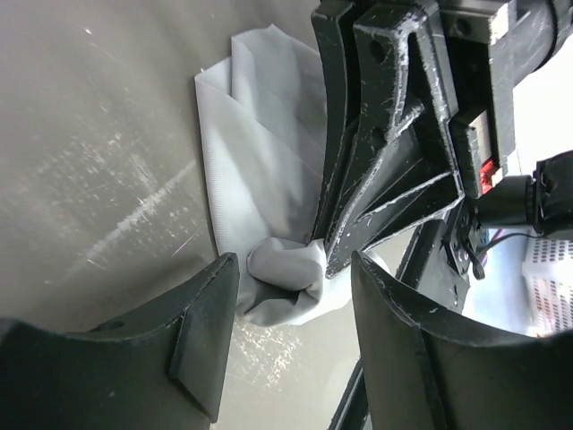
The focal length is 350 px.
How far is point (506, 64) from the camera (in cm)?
12.0
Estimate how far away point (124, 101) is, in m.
0.128
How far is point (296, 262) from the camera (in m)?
0.168
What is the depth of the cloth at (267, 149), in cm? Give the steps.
True size ≈ 14.7 cm
Edge pixels: (251, 30), (290, 322)
Size in the image = √((290 − 251)² + (322 − 30)²) = 295 px
Distance from the camera = focal length × true size ÷ size in the image = 350 × 14.7 ÷ 295 = 17.4 cm
